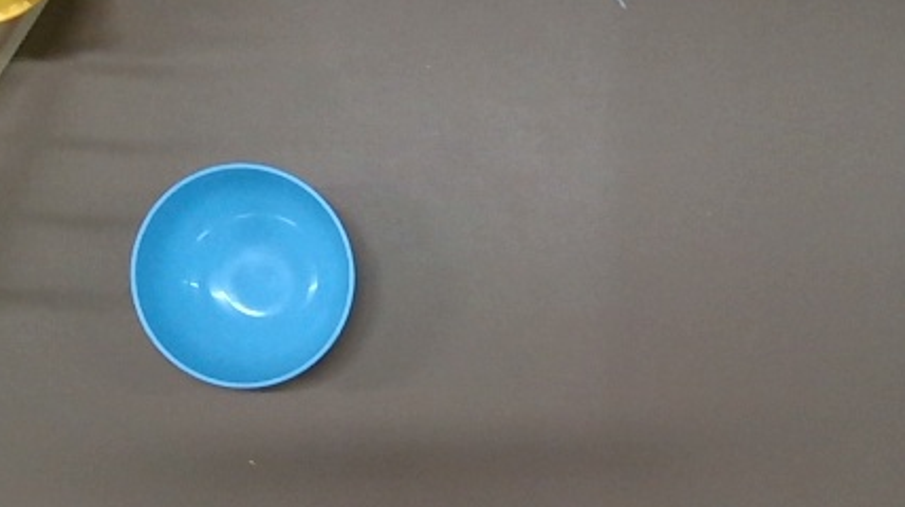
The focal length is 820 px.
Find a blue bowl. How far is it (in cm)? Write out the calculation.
Pixel: (244, 256)
Endpoints: (243, 163), (243, 387)
Size in pixels = 387 − 163 = 224 px
True size ≈ 13.8 cm
Depth = focal length × true size / size in pixels = 820 × 13.8 / 224 = 50.5 cm
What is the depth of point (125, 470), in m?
0.553
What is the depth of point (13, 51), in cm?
53.0
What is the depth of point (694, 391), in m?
0.548
